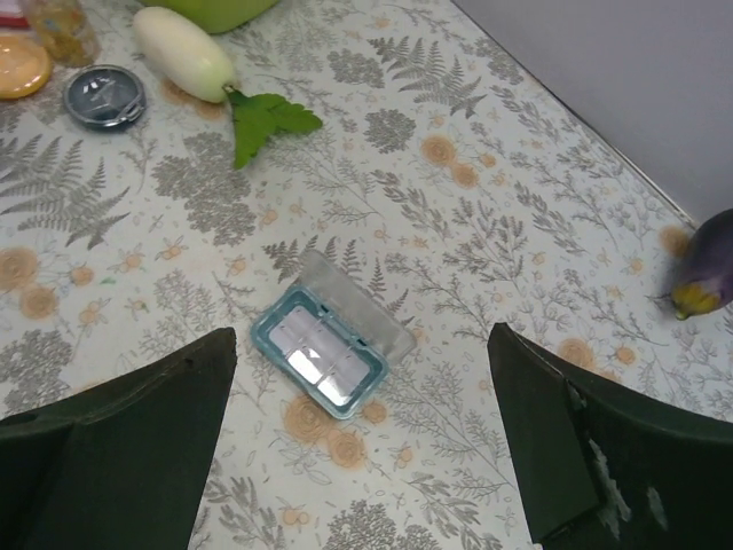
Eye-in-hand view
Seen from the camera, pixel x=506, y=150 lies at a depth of 52 cm.
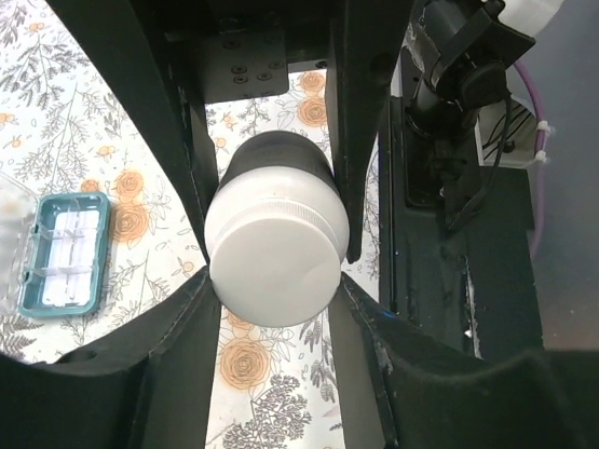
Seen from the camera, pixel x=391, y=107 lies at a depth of 44 cm.
